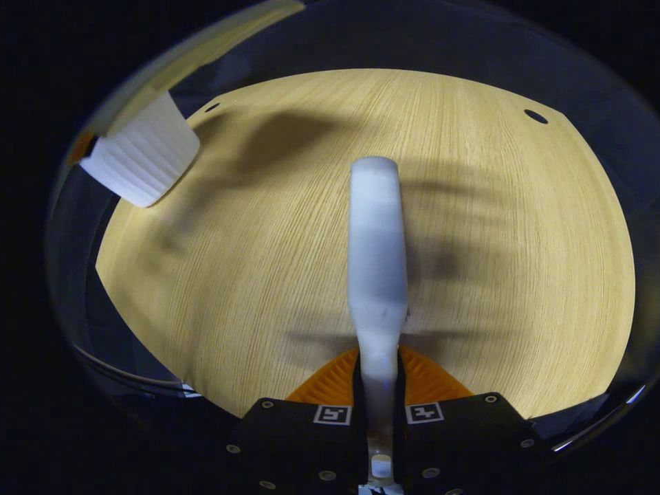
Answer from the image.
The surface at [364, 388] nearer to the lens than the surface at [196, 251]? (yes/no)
Yes

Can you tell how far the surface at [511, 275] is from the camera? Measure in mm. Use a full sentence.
As far as I can tell, the surface at [511, 275] is 129 mm from the camera.

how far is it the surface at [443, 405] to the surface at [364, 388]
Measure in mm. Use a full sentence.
As the crow flies, the surface at [443, 405] to the surface at [364, 388] is 48 mm.

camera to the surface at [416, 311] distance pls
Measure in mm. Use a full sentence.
From where the picture was taken, the surface at [416, 311] is about 139 mm away.

